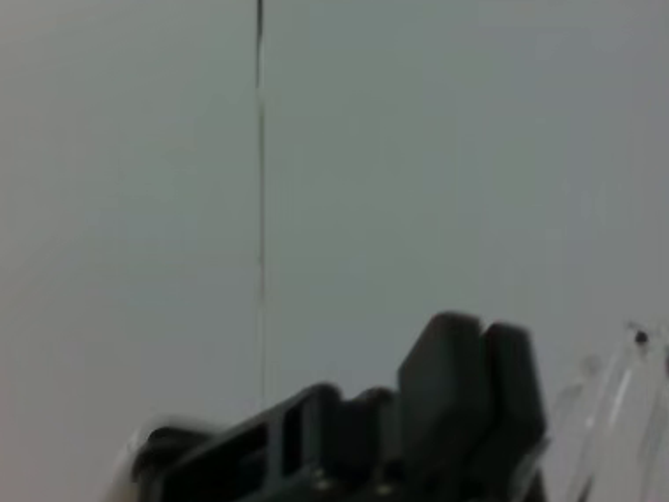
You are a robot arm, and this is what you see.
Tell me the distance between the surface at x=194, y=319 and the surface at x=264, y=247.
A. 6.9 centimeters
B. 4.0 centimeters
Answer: A.
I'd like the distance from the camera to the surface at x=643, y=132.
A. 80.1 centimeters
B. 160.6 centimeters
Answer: A.
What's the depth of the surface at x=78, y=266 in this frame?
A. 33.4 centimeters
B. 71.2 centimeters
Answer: B.
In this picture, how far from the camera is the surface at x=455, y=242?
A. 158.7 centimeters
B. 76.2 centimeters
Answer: B.
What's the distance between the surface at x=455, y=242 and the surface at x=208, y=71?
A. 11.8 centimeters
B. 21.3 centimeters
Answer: B.
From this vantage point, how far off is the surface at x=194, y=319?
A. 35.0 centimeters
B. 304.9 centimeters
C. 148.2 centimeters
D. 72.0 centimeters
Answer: D.
